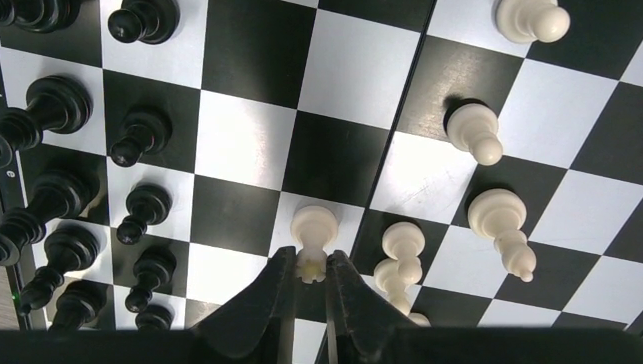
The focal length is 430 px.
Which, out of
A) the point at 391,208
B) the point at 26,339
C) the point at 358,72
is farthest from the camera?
the point at 391,208

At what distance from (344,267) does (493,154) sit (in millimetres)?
53

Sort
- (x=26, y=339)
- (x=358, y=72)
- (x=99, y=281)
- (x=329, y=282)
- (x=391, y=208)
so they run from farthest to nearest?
1. (x=99, y=281)
2. (x=391, y=208)
3. (x=358, y=72)
4. (x=329, y=282)
5. (x=26, y=339)

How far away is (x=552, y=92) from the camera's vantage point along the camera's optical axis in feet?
0.45

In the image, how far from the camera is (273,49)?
0.13 meters

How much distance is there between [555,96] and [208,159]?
4.57 inches

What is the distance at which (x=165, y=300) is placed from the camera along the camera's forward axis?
18.6 centimetres

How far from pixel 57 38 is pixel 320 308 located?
0.14 meters

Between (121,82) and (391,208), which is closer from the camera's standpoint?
(121,82)

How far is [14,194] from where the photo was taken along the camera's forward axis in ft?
0.53

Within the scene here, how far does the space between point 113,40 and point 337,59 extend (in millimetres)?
69

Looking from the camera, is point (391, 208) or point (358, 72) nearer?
point (358, 72)

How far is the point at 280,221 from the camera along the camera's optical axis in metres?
0.16

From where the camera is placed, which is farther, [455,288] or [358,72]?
[455,288]

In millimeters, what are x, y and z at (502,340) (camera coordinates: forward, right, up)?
(32, 14, -12)

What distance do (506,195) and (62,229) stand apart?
0.17 metres

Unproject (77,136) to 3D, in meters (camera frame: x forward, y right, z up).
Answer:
(0.149, -0.084, 0.016)

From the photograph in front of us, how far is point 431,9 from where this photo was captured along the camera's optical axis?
0.416ft

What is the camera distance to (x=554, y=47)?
0.430ft

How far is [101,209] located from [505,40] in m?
0.15

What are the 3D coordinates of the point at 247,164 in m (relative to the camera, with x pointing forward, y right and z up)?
(0.152, -0.026, 0.006)

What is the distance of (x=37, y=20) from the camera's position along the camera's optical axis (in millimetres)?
122

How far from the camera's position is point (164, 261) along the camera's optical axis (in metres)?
0.17
